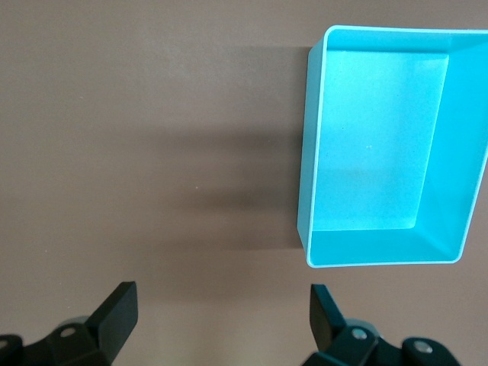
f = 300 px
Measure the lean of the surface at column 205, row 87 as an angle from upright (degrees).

90

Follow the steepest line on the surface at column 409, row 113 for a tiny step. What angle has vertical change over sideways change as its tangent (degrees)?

0

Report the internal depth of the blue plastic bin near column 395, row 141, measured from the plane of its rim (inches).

3.9

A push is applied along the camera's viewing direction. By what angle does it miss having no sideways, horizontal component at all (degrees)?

16

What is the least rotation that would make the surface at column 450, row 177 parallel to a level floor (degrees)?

87

